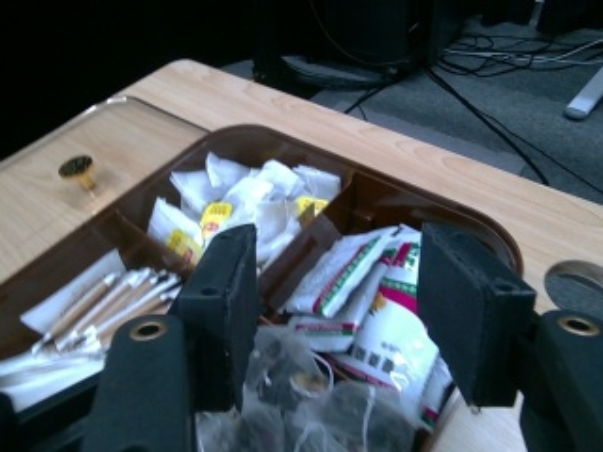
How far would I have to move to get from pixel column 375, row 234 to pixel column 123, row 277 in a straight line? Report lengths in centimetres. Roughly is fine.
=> 18
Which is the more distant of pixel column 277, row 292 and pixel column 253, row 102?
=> pixel column 253, row 102
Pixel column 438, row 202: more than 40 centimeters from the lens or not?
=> no
